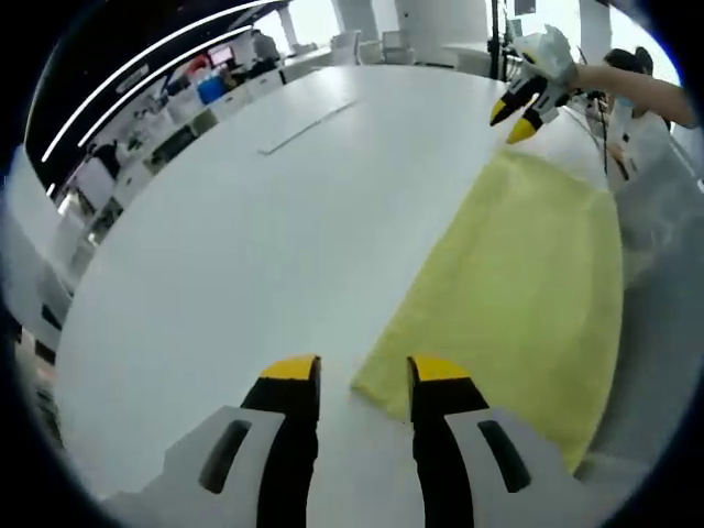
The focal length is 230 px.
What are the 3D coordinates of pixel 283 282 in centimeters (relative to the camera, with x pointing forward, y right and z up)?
(21.6, -7.5, -2.2)

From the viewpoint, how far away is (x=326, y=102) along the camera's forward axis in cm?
49.9

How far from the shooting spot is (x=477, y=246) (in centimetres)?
19.4

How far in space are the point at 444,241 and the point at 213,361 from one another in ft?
0.822

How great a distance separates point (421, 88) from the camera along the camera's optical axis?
18.78 inches

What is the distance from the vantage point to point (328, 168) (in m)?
0.308

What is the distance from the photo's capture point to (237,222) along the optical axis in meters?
0.283

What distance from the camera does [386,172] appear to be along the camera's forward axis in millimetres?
281

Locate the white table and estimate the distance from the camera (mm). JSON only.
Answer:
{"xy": [275, 220], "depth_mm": 267}

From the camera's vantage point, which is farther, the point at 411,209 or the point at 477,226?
the point at 411,209

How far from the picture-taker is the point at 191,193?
38.1cm

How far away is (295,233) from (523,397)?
0.262 meters

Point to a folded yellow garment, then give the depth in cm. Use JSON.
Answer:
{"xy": [521, 274], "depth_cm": 16.9}

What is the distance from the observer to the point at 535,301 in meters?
0.151

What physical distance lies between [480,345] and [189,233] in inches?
15.95

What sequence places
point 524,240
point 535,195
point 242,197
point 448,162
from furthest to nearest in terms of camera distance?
1. point 242,197
2. point 448,162
3. point 535,195
4. point 524,240

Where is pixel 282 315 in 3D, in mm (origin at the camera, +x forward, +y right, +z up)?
(196, -71, -49)

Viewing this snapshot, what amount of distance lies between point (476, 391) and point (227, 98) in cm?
244.9

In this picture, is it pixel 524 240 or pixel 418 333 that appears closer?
pixel 418 333
